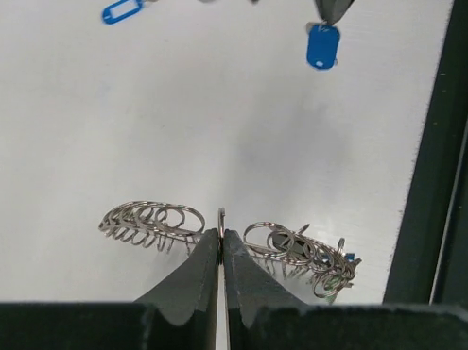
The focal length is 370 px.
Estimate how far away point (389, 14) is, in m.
0.345
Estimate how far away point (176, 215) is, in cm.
32.8
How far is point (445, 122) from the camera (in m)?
0.311
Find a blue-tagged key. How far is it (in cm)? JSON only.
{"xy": [324, 37], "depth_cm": 25.7}
